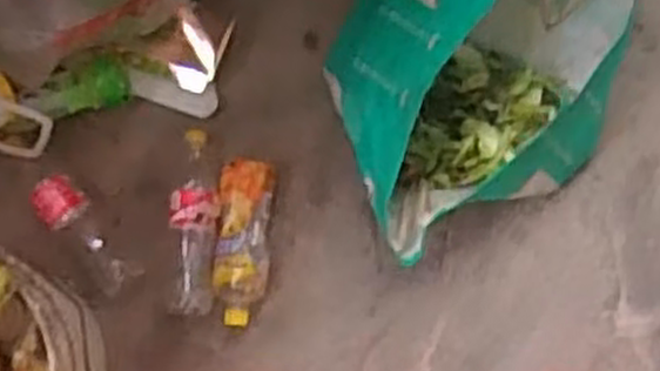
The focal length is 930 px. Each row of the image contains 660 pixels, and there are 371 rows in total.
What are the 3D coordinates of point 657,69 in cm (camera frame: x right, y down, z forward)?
(47.8, -17.0, 133.3)

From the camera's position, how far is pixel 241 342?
1.221m

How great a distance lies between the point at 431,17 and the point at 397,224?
0.253 m

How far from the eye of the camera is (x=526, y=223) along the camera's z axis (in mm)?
1282

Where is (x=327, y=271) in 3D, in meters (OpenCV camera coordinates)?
(-0.003, 0.118, 1.254)

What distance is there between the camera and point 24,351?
0.924 metres

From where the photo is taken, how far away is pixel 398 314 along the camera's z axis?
4.136 feet

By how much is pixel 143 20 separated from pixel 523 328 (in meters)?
0.645

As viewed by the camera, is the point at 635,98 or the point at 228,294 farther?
the point at 635,98

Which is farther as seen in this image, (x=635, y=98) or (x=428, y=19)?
(x=635, y=98)

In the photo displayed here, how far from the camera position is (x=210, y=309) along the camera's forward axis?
3.983 feet

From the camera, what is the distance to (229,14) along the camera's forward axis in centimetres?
127.0

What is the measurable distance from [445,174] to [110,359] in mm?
505

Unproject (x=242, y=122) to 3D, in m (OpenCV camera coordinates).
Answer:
(-0.114, -0.082, 1.257)

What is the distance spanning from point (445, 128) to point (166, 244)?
1.315 feet

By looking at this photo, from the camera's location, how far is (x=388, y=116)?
1.113 meters

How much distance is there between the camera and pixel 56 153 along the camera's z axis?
125.6 centimetres

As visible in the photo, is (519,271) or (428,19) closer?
(428,19)

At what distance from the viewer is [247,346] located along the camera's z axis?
1217 mm

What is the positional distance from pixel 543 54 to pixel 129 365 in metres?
0.694

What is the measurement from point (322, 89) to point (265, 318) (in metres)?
0.323
